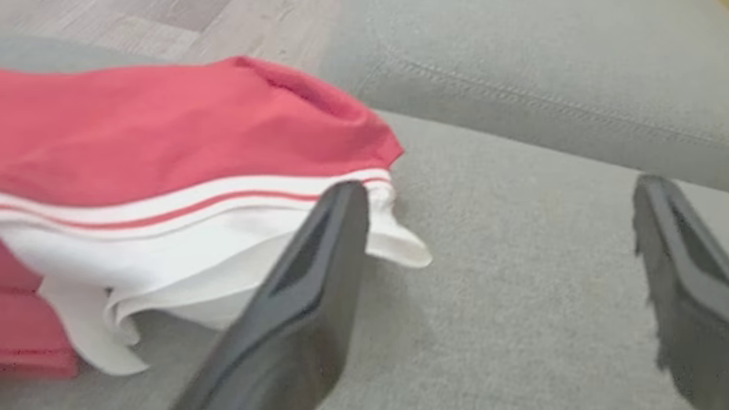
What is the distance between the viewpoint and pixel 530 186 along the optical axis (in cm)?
36.5

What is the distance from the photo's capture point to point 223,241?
239mm

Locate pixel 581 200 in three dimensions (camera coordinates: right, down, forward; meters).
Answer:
(0.121, -0.002, 0.363)

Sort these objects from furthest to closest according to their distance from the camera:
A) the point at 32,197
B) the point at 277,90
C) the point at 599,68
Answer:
the point at 599,68 → the point at 277,90 → the point at 32,197

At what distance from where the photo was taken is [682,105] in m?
0.575

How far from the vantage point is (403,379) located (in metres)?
0.240

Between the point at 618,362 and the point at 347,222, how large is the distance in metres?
0.201

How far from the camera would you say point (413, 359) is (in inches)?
9.73

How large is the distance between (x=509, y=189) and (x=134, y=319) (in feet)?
0.640

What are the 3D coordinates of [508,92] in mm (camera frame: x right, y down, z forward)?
(122, -95, 557)

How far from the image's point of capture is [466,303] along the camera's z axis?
27.3cm

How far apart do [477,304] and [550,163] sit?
0.154m

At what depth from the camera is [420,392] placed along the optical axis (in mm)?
237

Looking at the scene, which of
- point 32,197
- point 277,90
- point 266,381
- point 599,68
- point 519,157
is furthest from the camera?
point 599,68

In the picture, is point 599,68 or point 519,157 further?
point 599,68

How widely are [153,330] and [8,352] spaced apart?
0.044 m

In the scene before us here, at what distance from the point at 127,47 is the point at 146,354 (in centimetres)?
99.7

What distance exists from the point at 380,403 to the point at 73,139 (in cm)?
14.2

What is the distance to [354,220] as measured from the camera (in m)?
0.098

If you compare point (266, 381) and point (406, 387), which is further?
point (406, 387)

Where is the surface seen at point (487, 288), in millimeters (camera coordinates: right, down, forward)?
(52, 35, 282)

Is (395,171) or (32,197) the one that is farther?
(395,171)

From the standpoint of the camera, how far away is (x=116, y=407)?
0.220 meters
